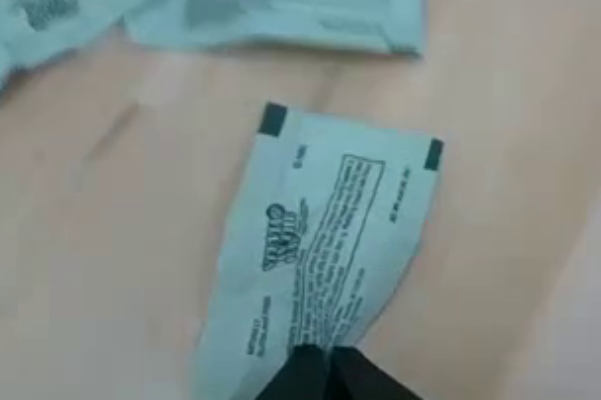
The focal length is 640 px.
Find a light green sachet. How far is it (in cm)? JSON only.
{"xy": [335, 197], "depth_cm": 12.0}
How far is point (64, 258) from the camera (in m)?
0.120
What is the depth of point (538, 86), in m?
0.125
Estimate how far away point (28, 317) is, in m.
0.118
